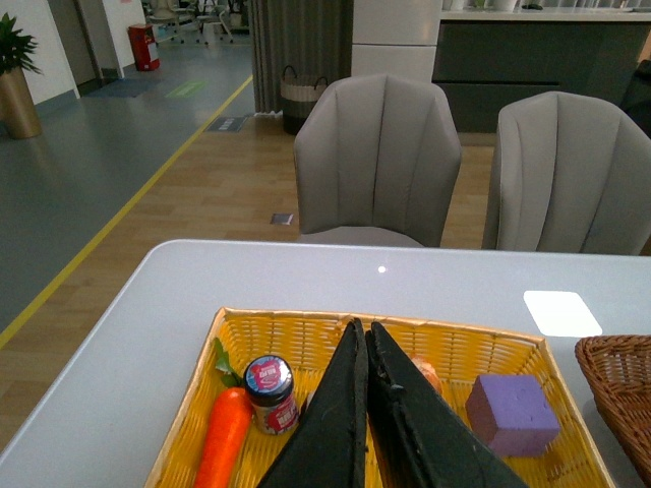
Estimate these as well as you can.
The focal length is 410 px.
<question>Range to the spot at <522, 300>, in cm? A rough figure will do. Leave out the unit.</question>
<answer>62</answer>
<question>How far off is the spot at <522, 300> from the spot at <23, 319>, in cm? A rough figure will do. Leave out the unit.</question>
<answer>175</answer>
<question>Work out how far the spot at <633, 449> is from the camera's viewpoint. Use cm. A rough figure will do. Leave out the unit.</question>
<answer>36</answer>
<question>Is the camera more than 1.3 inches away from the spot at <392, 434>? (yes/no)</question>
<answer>Yes</answer>
